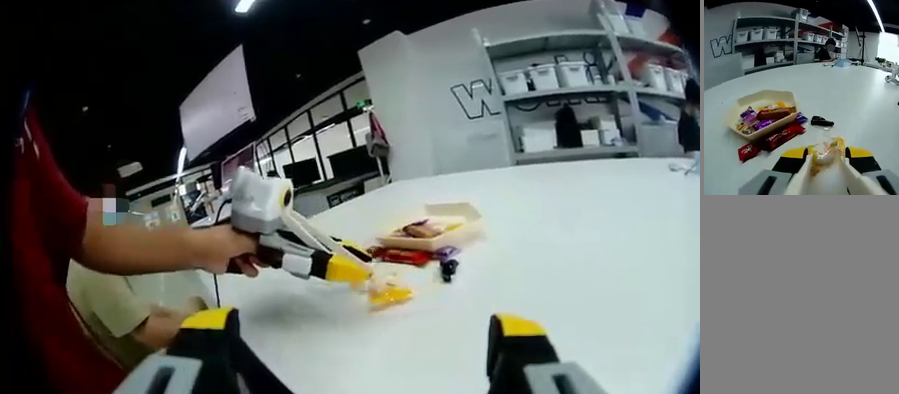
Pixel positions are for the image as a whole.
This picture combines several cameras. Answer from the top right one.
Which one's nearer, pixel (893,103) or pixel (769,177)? Pixel (769,177) is the nearer one.
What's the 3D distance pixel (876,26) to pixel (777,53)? It comes to 196 inches.
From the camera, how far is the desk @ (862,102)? The camera is 12 inches from the desk @ (862,102).
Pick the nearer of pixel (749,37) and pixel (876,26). Pixel (749,37) is closest.
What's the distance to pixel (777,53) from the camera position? Close to 92 inches.
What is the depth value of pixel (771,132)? It's 7 inches away.
